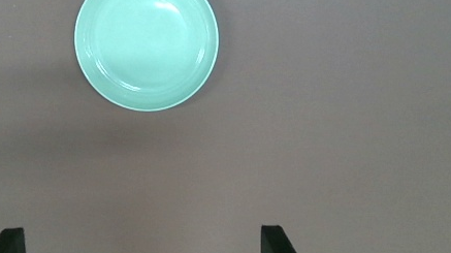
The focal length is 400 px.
Would moving the gripper 11 inches in its pointing direction leave it still before the mint plate located at x=146, y=39? (yes/no)
yes

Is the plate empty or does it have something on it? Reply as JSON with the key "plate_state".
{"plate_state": "empty"}

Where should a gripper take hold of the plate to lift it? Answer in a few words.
By its rim, gently

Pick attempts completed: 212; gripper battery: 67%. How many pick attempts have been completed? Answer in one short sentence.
212 pick attempts have been completed.

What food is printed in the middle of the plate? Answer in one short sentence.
No food is printed on the plate; it is a plain mint green.

